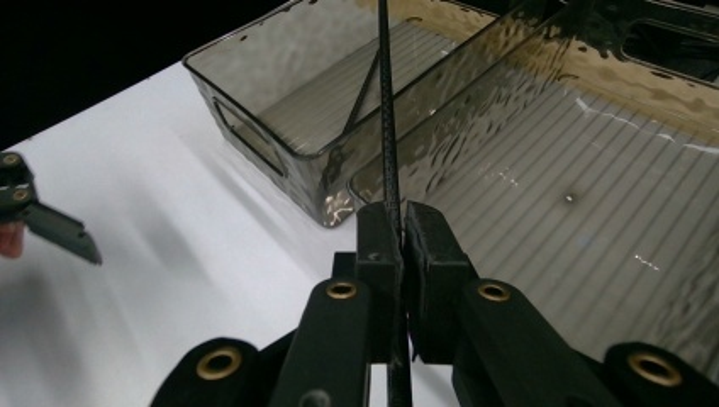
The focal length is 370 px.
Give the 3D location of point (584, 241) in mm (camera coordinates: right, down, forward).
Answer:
(143, 24, 233)

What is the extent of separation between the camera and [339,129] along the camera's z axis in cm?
31.9

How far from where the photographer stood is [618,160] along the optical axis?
0.267 m

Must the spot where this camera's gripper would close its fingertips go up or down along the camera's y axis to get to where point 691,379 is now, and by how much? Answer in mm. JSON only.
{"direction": "down", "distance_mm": 18}

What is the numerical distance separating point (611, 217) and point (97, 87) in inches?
19.68

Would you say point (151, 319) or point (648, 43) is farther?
point (648, 43)

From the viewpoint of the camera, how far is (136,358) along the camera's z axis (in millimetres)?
225

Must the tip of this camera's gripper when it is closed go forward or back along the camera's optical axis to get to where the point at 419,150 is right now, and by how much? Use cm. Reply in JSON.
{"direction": "forward", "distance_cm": 11.2}

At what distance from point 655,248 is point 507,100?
13.6 centimetres

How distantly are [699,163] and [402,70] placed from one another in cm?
24.4

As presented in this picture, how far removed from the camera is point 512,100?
0.929ft

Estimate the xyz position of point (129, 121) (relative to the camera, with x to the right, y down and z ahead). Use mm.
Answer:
(-229, -82, 365)

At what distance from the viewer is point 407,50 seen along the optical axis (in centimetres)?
37.8

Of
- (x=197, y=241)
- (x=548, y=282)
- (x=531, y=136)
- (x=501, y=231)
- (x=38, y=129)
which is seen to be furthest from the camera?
(x=38, y=129)

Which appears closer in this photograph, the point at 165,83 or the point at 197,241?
the point at 197,241

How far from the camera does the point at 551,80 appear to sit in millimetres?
321

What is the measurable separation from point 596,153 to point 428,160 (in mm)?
136

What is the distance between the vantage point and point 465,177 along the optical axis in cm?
27.4

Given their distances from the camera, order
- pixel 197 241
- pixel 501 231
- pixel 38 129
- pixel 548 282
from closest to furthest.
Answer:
pixel 548 282 → pixel 501 231 → pixel 197 241 → pixel 38 129

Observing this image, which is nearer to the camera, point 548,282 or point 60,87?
point 548,282

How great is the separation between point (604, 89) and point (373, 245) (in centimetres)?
32.3

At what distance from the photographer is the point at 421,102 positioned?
0.243 m

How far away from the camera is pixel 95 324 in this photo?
24.2 centimetres

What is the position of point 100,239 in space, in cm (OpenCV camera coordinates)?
(-19.9, 2.8, 28.2)

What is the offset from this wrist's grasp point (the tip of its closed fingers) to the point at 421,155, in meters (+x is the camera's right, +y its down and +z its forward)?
(0.030, -0.036, 0.117)

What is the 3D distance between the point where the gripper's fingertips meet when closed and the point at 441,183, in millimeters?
170
